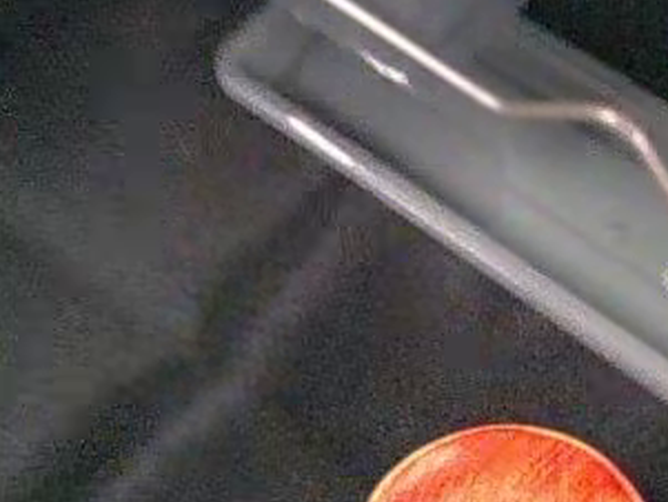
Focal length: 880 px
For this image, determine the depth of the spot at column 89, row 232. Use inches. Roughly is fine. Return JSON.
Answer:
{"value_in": 10}
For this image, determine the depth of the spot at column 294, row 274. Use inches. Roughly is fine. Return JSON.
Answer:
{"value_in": 9}
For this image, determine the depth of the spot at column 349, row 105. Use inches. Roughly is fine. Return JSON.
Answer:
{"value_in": 10}
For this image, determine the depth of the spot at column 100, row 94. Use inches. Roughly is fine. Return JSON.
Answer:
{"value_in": 10}
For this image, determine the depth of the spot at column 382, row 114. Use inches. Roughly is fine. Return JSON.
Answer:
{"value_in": 10}
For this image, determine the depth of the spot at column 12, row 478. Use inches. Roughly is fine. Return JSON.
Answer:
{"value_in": 9}
